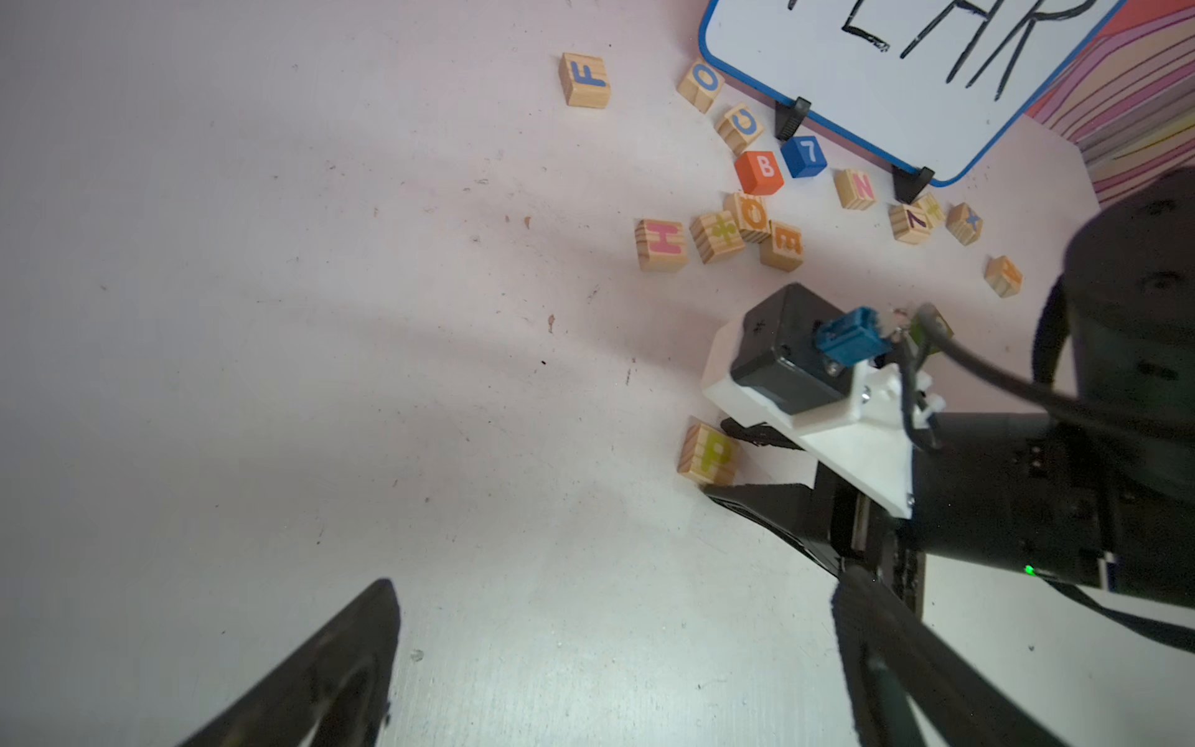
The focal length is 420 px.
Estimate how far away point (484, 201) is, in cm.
25.3
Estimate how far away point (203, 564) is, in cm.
16.6
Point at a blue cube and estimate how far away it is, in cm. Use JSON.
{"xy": [803, 149], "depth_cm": 35.6}
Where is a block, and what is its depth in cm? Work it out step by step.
Position in the image: (582, 71)
Edge pixels: (560, 78), (609, 82)
Size in pixels = √((609 − 560)² + (82 − 78)²) = 49 px
True size ≈ 3.4 cm
Distance from the camera = focal length × true size / size in pixels = 420 × 3.4 / 49 = 29.1 cm
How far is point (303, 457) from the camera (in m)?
0.187
